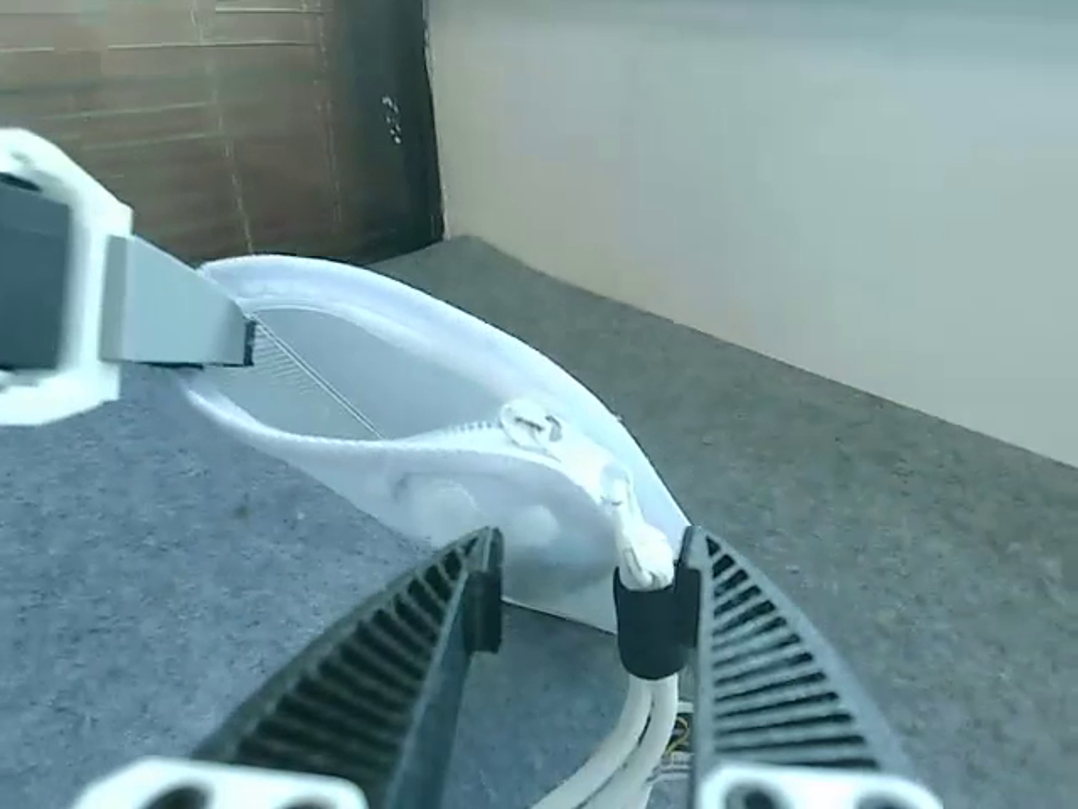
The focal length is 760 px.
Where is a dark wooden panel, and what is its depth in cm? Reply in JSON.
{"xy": [218, 117], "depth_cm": 63.1}
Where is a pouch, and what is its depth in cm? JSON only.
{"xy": [405, 396], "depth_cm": 19.9}
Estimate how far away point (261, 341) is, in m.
0.205
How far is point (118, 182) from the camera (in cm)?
60.3
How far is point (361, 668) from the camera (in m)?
0.092
